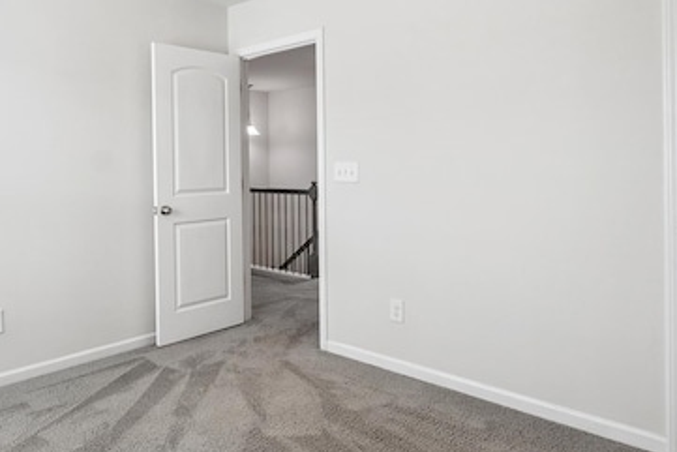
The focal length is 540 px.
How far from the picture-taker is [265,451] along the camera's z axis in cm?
233

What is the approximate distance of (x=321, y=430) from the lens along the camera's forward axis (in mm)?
2545

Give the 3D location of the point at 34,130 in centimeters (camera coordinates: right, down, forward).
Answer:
(-172, -54, 277)

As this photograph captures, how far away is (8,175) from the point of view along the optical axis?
2.67m

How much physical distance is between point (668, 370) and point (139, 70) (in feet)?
10.3

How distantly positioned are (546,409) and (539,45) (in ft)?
5.53

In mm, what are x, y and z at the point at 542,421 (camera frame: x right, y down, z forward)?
(896, 876, 2792)

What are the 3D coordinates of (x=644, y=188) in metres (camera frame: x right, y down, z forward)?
(1.22, -0.17, 2.48)

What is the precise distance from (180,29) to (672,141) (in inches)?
112

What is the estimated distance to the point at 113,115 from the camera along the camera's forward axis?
10.4 feet

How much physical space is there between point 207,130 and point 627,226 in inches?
96.7

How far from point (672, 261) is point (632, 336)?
360mm

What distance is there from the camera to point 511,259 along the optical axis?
285cm

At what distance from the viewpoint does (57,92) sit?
2.86m

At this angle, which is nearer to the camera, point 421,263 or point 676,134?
point 676,134

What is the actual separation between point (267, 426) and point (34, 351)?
145 centimetres

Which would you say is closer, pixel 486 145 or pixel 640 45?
pixel 640 45

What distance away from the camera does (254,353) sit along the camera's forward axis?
3.45m

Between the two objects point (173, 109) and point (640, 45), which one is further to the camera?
point (173, 109)

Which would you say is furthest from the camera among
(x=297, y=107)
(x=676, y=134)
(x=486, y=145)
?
(x=297, y=107)

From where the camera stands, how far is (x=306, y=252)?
281 inches

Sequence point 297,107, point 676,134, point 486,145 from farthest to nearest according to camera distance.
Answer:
point 297,107, point 486,145, point 676,134

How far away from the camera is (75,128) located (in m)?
2.98
